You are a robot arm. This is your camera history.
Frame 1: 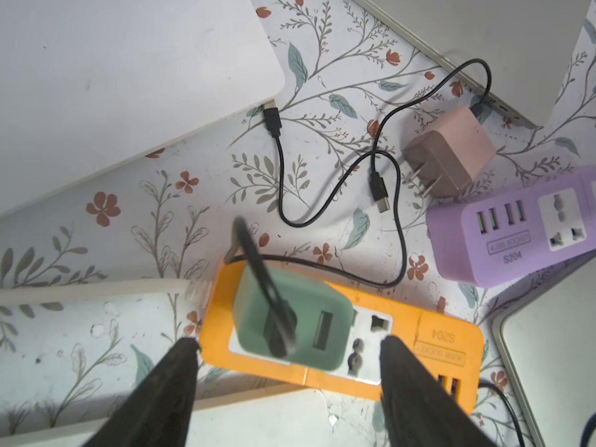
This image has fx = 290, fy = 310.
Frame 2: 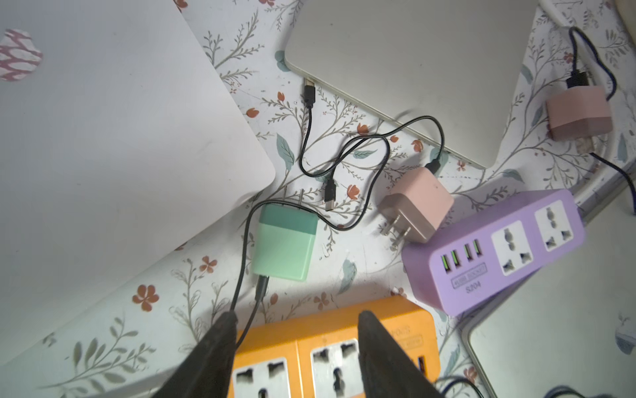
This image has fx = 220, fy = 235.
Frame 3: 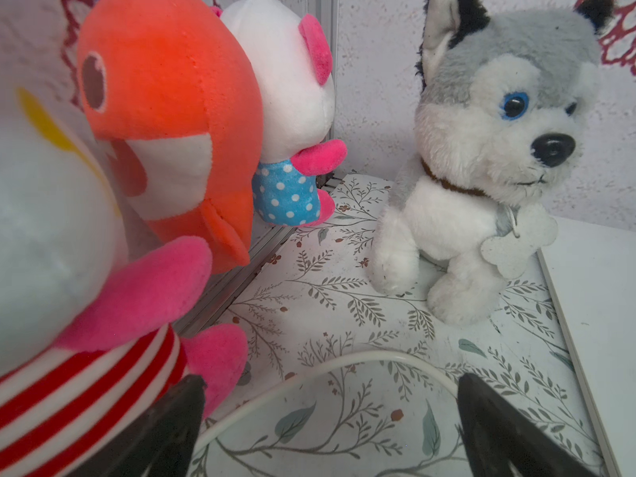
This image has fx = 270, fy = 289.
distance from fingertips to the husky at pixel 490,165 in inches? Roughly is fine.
about 5 in
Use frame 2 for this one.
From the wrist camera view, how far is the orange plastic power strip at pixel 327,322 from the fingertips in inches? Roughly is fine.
about 3 in
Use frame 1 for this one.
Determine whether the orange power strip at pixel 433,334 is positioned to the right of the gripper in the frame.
yes
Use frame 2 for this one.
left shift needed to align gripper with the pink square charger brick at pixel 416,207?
no
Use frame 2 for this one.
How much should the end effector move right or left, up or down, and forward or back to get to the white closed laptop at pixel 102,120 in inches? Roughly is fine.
5 in to the left, 3 in up, 3 in forward
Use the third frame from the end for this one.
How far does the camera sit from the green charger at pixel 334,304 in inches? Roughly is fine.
about 4 in
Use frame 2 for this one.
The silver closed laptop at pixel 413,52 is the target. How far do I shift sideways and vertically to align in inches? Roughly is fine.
4 in to the right, 4 in up
